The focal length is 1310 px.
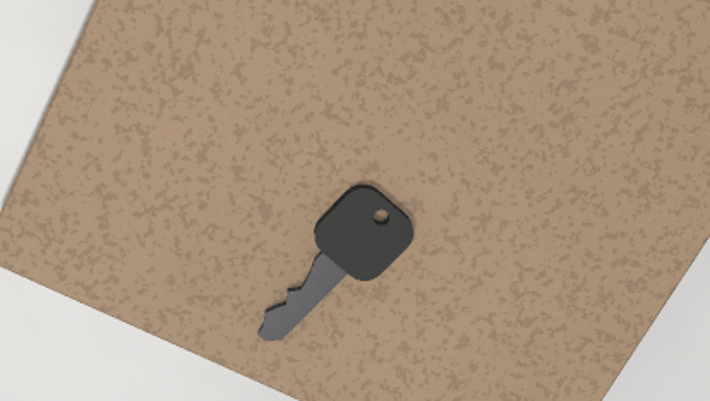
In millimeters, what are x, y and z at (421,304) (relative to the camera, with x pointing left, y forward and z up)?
(-16, 330, -26)

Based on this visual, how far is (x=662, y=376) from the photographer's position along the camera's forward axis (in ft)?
1.207

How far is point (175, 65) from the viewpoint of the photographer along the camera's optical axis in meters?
0.305

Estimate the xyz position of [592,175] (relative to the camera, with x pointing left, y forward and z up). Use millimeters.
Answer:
(-57, 321, 6)

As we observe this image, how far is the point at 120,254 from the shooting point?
0.320 m

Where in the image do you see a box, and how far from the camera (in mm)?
[434, 77], 310 mm

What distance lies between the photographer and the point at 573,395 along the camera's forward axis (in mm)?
341

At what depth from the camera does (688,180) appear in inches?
12.71

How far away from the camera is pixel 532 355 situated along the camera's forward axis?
0.336 meters

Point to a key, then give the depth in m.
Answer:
[343, 254], 0.320 m

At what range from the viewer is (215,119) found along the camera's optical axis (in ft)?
1.018

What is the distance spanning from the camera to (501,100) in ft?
1.028
